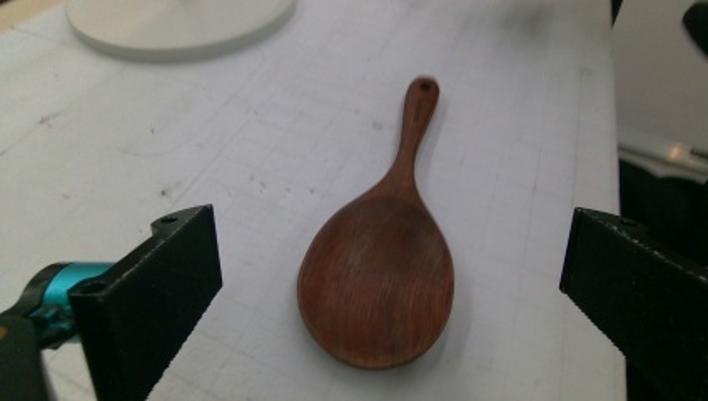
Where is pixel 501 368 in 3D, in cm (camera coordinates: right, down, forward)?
(6.8, 7.7, 16.5)

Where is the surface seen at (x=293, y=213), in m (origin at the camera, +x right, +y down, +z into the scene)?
(-0.036, 0.007, 0.212)

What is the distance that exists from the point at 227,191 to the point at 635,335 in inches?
7.93

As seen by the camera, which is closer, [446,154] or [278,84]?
[446,154]

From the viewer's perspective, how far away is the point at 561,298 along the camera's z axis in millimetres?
187

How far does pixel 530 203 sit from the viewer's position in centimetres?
22.4

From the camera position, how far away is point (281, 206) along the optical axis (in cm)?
21.5

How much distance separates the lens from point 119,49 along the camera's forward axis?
0.292 metres

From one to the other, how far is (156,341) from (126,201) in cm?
17.5

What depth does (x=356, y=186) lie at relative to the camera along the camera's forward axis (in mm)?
226

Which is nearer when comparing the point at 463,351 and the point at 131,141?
the point at 463,351

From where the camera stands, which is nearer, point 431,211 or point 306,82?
point 431,211

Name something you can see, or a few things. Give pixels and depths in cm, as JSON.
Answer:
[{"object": "spoon", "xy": [379, 276], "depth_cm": 17.6}]

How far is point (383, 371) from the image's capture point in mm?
162

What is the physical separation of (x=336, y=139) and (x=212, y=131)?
8.6 cm

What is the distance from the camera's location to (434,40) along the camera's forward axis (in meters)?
0.335

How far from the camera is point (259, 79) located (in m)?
0.288
